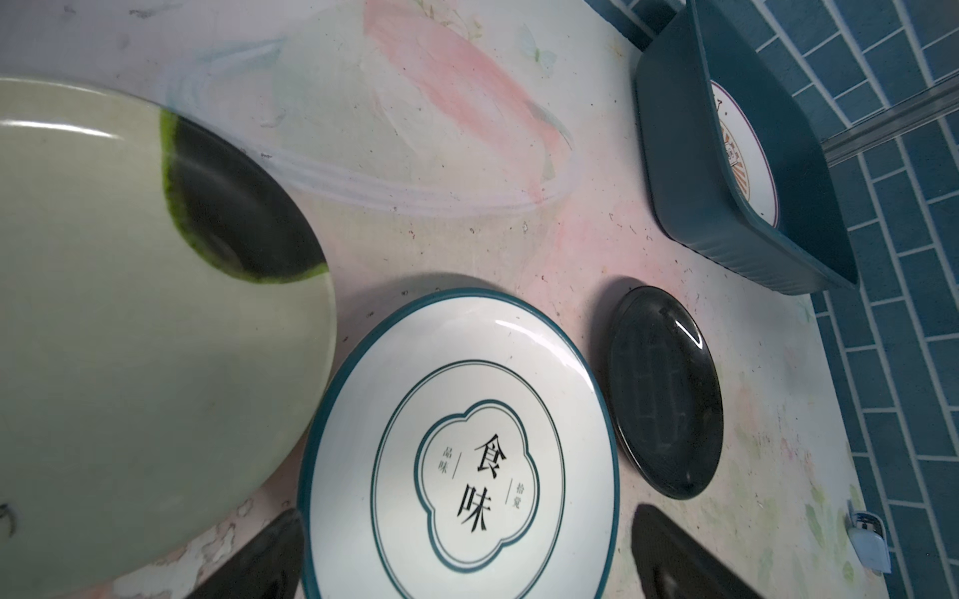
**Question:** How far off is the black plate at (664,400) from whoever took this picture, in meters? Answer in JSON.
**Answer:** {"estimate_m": 0.274}

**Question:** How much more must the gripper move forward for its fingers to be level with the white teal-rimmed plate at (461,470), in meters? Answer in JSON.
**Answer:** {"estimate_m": 0.066}

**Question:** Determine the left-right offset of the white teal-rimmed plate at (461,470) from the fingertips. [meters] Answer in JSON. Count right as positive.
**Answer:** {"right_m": -0.001}

